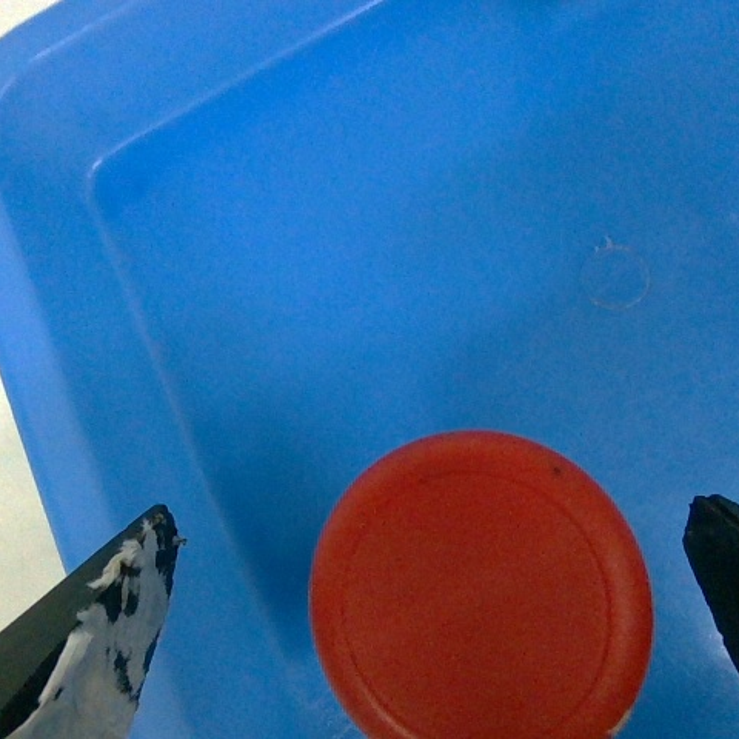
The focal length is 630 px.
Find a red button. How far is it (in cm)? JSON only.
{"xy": [482, 596], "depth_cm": 7.0}
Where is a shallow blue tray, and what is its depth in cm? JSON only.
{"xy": [280, 239], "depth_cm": 16.6}
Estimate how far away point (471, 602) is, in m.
0.070
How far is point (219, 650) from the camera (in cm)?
12.7
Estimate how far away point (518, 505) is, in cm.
7.2
